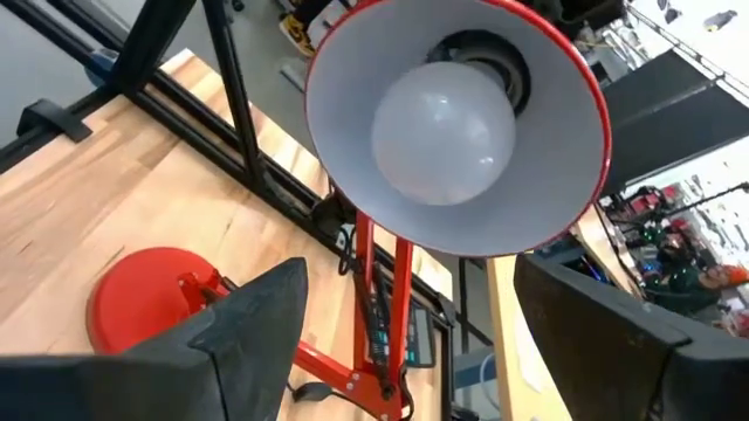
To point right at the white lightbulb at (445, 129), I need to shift 0.02 m to the right and 0.03 m up.
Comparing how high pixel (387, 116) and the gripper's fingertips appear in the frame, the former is higher.
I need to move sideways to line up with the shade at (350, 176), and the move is 0.02 m to the left.
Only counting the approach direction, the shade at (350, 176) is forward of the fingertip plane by 0.09 m.
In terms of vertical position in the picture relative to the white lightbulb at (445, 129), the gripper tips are further down.
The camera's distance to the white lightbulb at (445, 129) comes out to 0.15 m.
